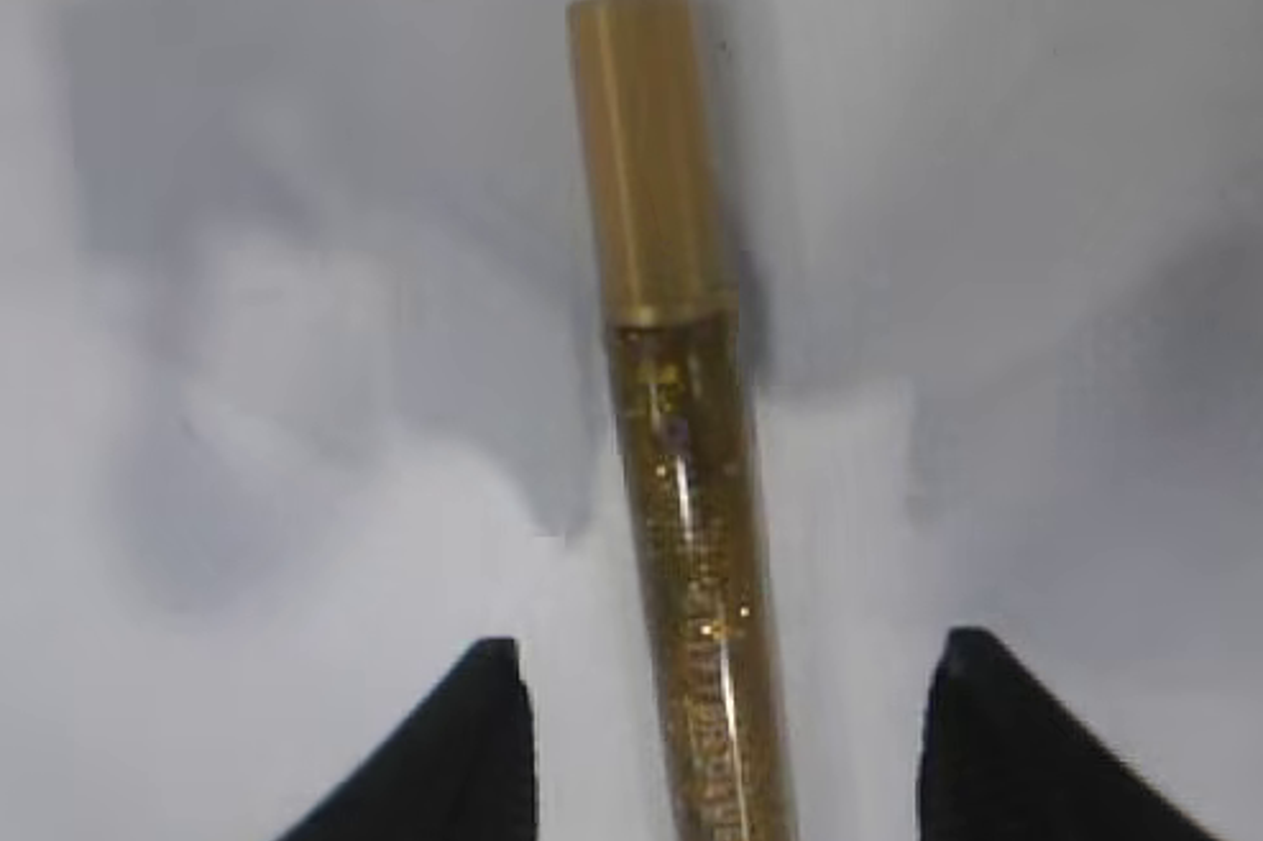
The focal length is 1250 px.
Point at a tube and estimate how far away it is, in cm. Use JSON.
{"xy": [668, 290], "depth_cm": 13.0}
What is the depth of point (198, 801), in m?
0.16
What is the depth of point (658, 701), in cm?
14.7
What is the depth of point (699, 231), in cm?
13.1
